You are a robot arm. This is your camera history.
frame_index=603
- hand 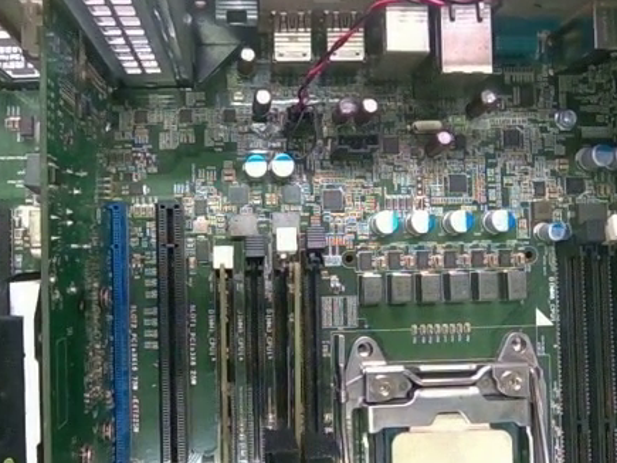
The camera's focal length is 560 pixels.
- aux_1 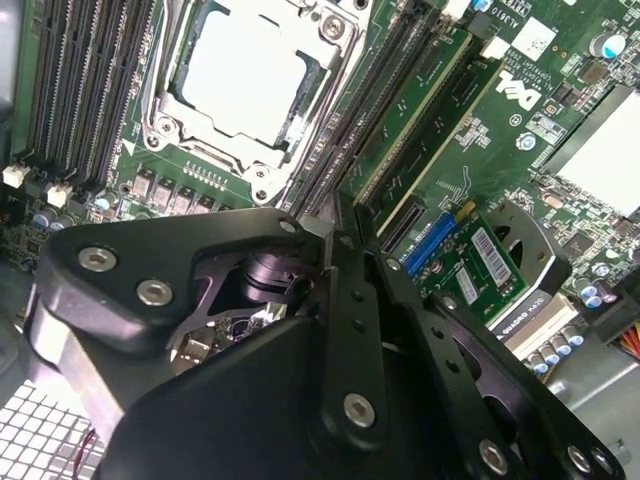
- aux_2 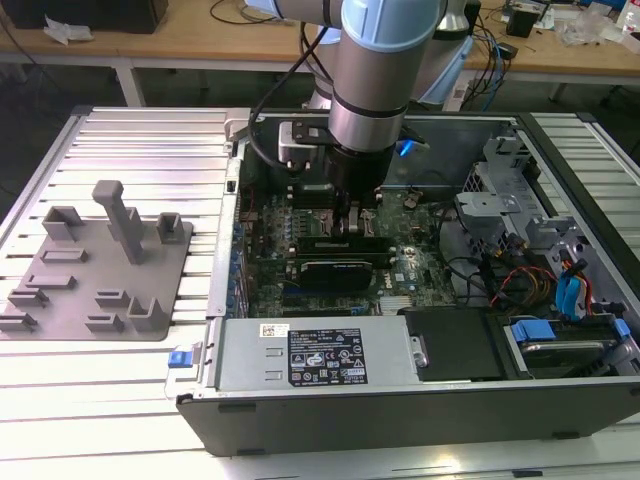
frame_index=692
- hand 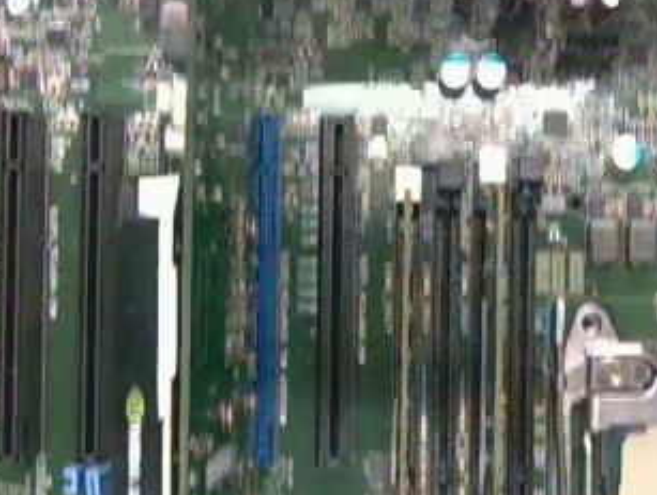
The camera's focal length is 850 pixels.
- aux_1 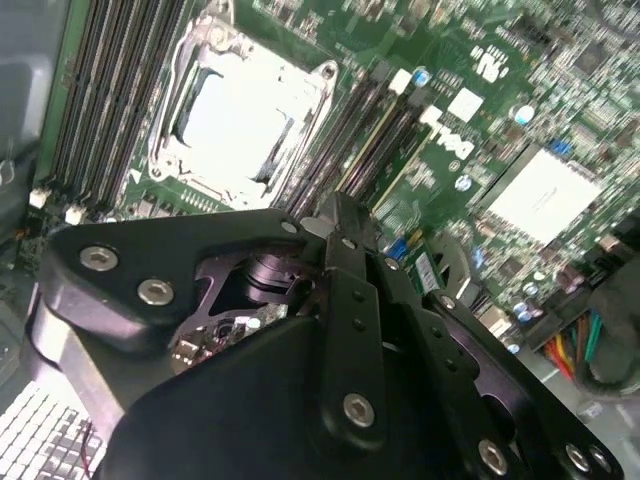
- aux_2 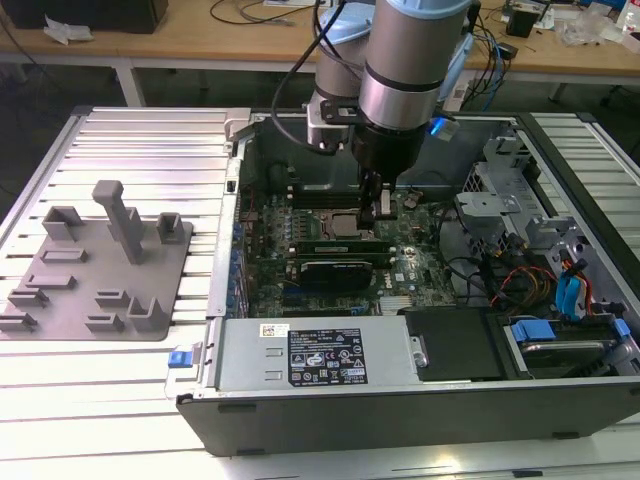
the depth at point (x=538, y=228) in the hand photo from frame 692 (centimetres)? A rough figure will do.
22 cm

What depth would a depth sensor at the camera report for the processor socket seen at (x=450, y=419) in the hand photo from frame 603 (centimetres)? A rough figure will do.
20 cm

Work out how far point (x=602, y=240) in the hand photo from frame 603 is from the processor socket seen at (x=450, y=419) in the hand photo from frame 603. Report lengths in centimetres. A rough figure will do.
8 cm

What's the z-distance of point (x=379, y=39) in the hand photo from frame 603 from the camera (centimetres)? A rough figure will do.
19 cm

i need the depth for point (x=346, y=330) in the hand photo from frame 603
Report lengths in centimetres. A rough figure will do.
20 cm

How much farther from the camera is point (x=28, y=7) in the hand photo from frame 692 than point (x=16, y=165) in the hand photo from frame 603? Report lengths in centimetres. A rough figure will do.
5 cm

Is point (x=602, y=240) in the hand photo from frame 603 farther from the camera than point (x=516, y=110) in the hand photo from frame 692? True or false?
false

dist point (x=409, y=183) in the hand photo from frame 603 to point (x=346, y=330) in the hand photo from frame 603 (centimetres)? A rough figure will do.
6 cm

